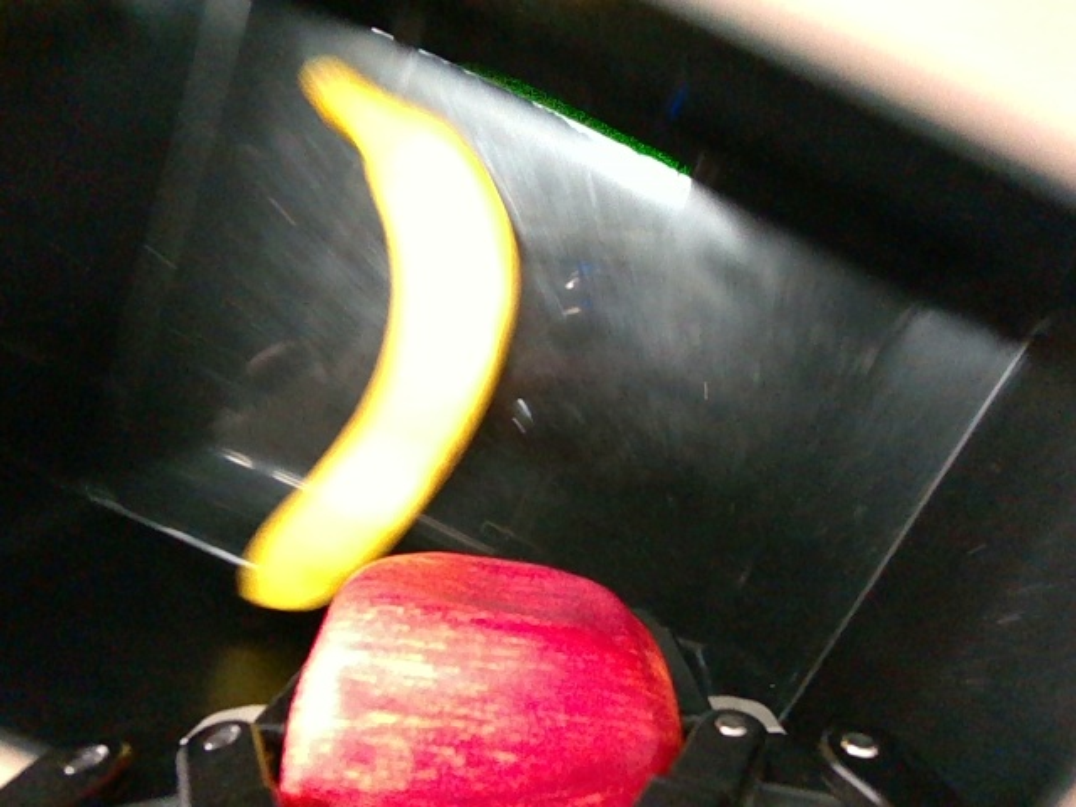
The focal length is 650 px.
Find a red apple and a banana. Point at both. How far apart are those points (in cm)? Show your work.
Red apple: at (473, 681), depth ~ 9.7 cm
Banana: at (454, 256), depth ~ 20.3 cm
Gap across the image ~ 9.0 cm
Depth gap = 20.3 - 9.7 = 10.6 cm
Straight-line distance = sqrt(gap across the image**2 + depth gap**2) = sqrt(9.0**2 + 10.6**2) = 13.9 cm
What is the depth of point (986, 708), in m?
0.189
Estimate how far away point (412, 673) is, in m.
0.097
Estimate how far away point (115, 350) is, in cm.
24.6
